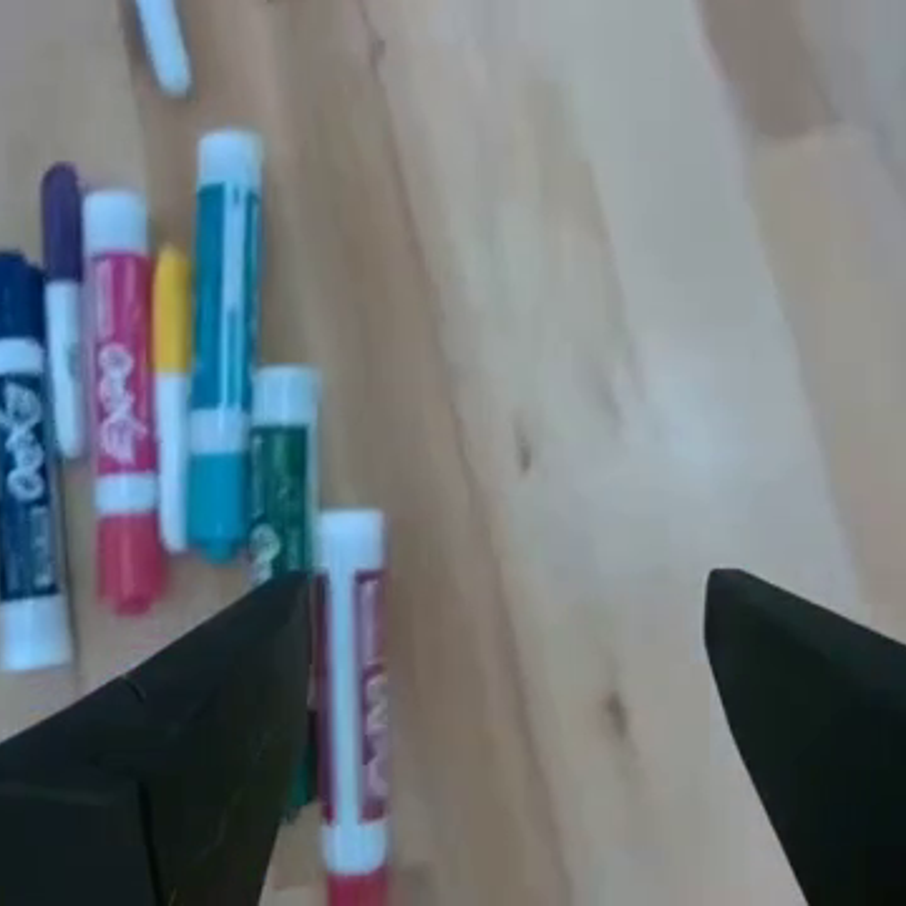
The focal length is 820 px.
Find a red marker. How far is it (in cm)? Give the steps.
Location: (111, 210)
Endpoints: (115, 191), (133, 614)
Span in the image = sqrt((133 - 115)**2 + (614 - 191)**2) = 423 px
True span ~ 12.0 cm
Distance = focal length * true span / span in the image = 820 * 12.0 / 423 = 23.3 cm
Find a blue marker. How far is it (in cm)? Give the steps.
Location: (230, 149)
Endpoints: (216, 562), (232, 132)
Span in the image = sqrt((232 - 216)**2 + (562 - 132)**2) = 430 px
True span ~ 12.2 cm
Distance = focal length * true span / span in the image = 820 * 12.2 / 430 = 23.3 cm
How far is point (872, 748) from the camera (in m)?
0.072
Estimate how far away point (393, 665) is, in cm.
22.8
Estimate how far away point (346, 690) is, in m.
0.210
